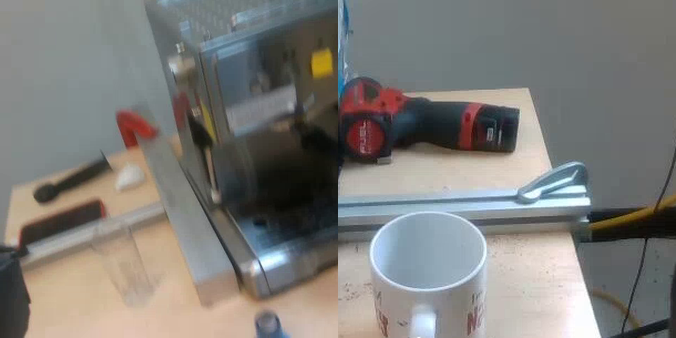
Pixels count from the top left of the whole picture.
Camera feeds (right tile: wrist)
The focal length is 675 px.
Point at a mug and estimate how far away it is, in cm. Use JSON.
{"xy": [428, 294], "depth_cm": 43.1}
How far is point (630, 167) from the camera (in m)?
1.578
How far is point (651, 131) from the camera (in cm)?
151.7
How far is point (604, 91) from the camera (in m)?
1.455
